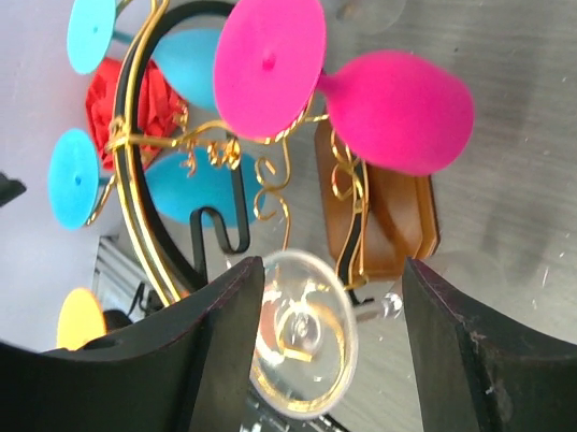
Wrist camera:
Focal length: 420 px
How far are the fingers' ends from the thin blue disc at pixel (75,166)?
26.4 cm
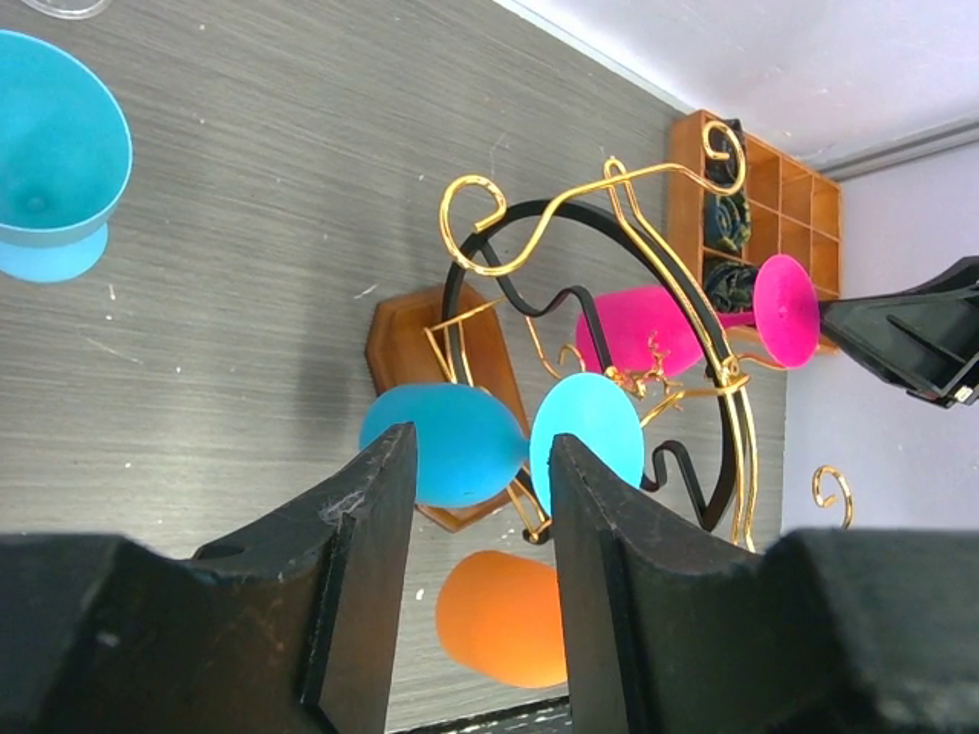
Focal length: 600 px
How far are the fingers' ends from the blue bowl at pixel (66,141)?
31.5 cm
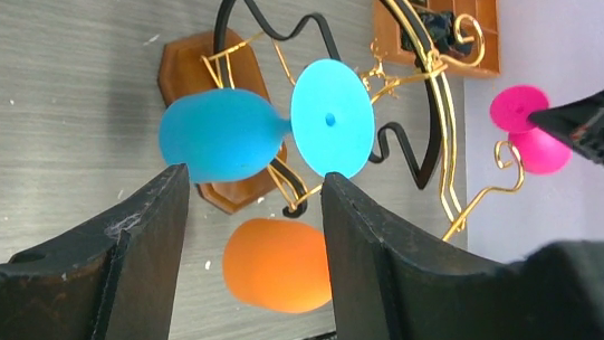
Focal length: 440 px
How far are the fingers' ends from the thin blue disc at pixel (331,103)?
13.3 cm
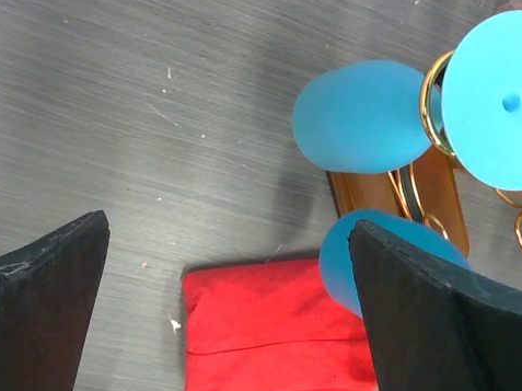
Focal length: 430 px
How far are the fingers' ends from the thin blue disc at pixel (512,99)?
13.6 cm
